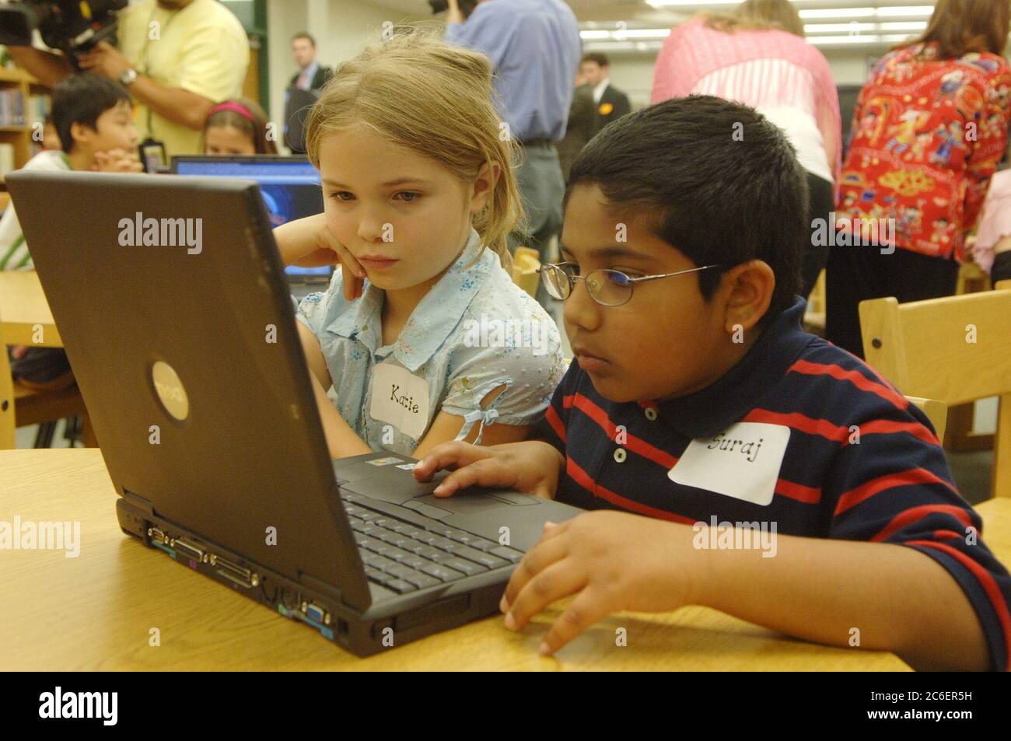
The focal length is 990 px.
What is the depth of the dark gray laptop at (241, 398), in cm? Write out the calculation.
Edge pixels: (14, 175), (457, 628)
True span ≈ 37.5 cm
Apparent span = √((457 - 14)² + (628 - 175)²) = 634 px
Depth = focal length · true span / apparent span = 990 · 37.5 / 634 = 58.6 cm
